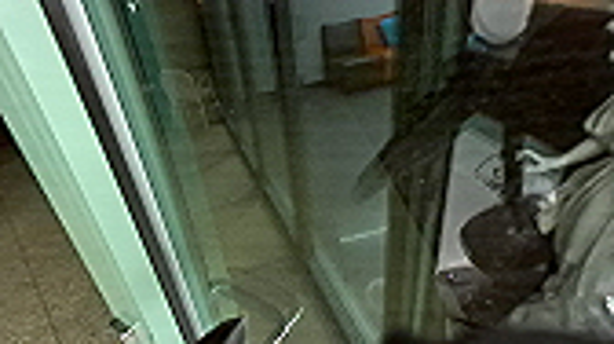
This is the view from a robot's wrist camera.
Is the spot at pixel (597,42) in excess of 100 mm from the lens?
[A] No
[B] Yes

[B] Yes

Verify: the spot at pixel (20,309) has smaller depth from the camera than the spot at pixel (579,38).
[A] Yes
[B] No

[B] No

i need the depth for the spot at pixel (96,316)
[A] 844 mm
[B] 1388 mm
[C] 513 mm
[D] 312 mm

[B] 1388 mm

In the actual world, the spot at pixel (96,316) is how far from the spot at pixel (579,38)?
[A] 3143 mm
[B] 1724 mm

[B] 1724 mm

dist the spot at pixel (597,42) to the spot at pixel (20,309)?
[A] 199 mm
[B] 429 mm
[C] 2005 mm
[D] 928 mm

[C] 2005 mm

